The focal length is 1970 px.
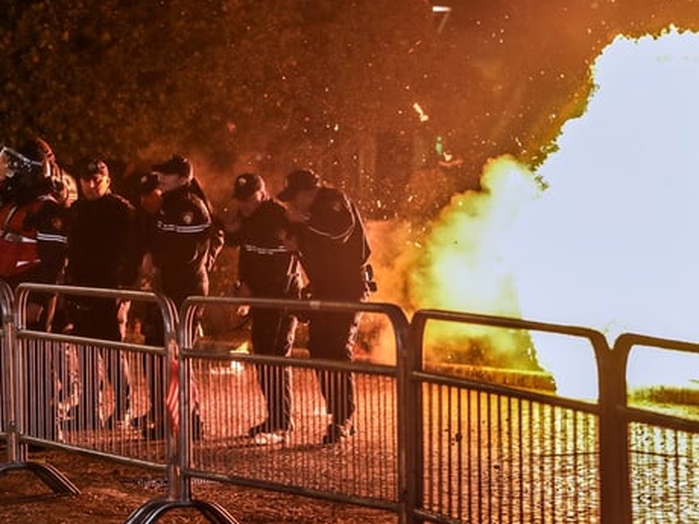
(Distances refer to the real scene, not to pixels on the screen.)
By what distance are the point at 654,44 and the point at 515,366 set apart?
3.68 meters

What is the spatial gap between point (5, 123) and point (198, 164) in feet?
15.3

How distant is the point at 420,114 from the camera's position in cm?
3309

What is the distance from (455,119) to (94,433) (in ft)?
81.5

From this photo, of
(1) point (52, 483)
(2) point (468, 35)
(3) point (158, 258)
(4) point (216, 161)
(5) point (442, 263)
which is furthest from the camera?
(2) point (468, 35)

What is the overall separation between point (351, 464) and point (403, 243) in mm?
15786

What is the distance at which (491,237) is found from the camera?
23800 mm

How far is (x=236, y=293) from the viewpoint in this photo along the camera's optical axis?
16.6 metres

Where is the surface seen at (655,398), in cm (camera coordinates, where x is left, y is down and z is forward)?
(-274, 123, 1779)

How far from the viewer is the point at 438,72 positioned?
107 feet

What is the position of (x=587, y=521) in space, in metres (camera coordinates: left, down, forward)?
(-0.88, 0.96, 7.33)

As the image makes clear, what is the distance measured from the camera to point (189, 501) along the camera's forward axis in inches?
383

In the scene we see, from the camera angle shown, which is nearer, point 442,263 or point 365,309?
point 365,309

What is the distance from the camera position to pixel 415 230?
24902 millimetres

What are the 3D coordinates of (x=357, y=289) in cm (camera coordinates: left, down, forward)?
(-6, 20, 1467)

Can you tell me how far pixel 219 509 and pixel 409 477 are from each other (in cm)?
178

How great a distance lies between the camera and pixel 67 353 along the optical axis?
34.6ft

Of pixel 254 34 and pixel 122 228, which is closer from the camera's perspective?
pixel 122 228

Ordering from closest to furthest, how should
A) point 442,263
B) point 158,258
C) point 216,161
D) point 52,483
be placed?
point 52,483, point 158,258, point 442,263, point 216,161

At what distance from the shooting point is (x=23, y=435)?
35.7 ft

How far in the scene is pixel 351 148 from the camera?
1260 inches

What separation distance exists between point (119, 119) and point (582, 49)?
45.5ft

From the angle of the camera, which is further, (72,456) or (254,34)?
(254,34)
